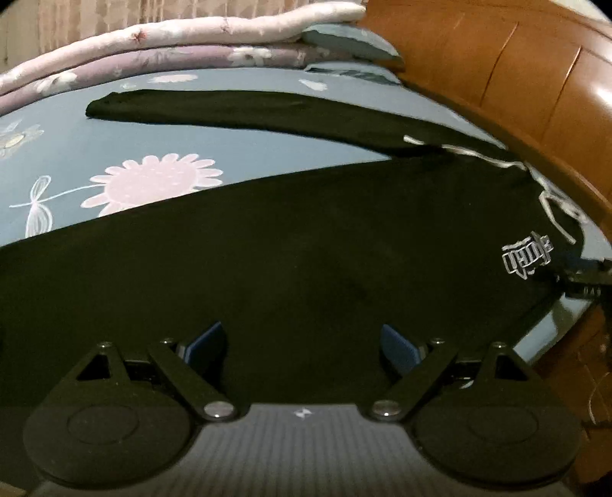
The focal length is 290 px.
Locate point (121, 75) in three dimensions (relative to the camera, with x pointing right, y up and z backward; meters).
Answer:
(-0.626, 0.629, -0.690)

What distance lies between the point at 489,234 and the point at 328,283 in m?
0.208

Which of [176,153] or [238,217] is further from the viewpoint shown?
[176,153]

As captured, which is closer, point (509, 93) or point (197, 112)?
point (197, 112)

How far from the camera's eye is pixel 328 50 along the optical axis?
0.904 metres

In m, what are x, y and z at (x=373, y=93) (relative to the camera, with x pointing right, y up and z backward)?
(0.211, 0.475, -0.712)

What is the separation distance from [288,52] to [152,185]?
0.946 meters

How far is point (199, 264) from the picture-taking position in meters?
0.175

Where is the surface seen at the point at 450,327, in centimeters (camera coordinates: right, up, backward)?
(10.4, -4.9, -17.2)

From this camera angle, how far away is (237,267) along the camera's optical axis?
0.179m

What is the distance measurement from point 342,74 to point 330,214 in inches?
38.10

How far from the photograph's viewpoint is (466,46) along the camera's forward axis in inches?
26.26

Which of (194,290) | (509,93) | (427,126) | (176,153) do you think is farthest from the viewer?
(509,93)

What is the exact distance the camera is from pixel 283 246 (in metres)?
0.199

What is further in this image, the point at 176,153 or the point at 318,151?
the point at 318,151

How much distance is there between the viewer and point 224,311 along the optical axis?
155 millimetres

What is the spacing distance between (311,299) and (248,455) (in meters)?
0.128

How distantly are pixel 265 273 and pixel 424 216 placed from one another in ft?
0.561

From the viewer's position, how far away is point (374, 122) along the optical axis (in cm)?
45.3

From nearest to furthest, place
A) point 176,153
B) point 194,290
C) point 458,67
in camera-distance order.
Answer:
1. point 194,290
2. point 176,153
3. point 458,67

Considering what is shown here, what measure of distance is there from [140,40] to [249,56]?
41.6cm

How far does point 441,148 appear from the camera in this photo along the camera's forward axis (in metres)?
0.368

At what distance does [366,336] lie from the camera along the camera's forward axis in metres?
0.159
